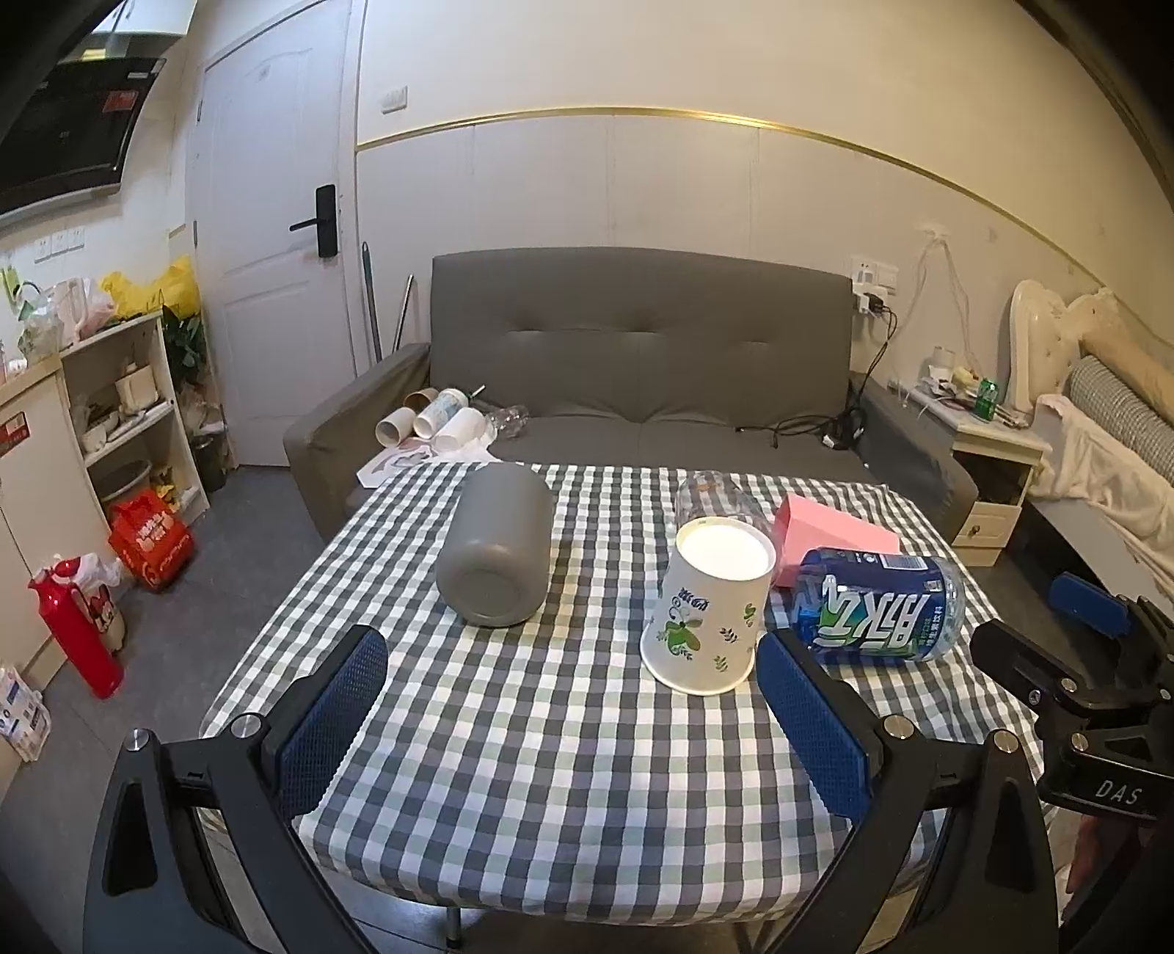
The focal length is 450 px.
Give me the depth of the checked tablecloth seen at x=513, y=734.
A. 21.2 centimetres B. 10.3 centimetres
A. 21.2 centimetres
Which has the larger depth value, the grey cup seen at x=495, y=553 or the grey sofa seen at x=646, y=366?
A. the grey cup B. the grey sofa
B. the grey sofa
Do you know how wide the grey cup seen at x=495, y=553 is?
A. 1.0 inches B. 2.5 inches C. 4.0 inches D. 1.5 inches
B. 2.5 inches
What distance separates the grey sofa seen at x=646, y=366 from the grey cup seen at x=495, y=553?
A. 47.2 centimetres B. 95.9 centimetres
B. 95.9 centimetres
